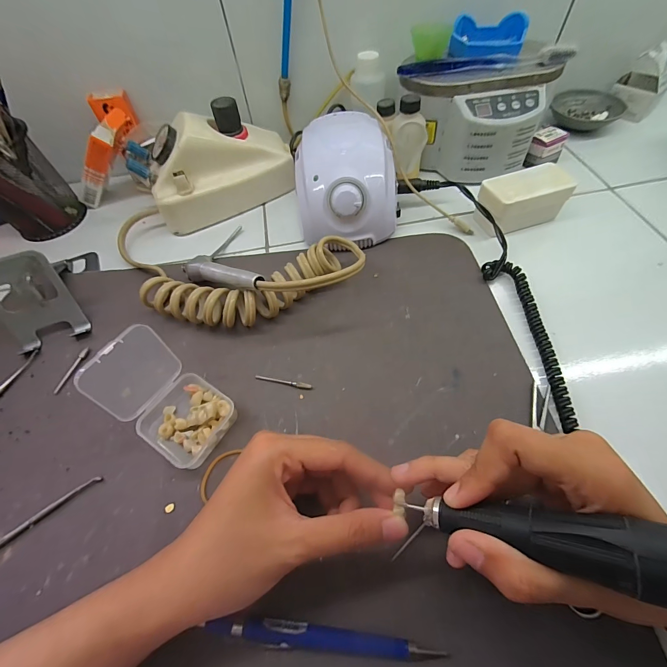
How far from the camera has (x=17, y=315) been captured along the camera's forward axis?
0.947 ft

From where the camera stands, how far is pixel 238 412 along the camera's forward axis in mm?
254

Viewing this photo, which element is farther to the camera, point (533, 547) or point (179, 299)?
point (179, 299)

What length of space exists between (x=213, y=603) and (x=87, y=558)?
115mm

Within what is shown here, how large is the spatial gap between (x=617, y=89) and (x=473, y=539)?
0.599 metres

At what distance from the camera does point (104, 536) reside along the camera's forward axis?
0.699 ft

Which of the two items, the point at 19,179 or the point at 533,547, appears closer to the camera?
the point at 533,547

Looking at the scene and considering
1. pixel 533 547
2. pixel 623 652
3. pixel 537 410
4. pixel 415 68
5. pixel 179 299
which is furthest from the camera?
pixel 415 68

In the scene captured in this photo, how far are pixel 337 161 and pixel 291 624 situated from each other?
351 mm

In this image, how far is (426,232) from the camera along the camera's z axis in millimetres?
351

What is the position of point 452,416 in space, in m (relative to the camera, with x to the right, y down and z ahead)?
(0.089, 0.062, 0.242)

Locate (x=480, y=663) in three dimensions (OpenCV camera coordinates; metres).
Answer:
(0.077, 0.174, 0.170)

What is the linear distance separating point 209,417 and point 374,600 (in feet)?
0.509

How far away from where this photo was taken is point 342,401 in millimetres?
254

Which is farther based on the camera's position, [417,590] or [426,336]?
[426,336]

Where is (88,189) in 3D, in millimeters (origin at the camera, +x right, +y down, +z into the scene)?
(-295, -172, 388)

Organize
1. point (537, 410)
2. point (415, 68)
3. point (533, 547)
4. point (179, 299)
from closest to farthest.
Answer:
point (533, 547)
point (537, 410)
point (179, 299)
point (415, 68)

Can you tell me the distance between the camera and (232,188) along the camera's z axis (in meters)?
0.366

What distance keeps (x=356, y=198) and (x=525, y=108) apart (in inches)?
8.48

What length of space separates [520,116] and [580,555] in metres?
0.388

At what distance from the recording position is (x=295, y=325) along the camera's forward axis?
11.60 inches

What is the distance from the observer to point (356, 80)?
0.384 metres

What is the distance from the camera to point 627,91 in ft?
1.406
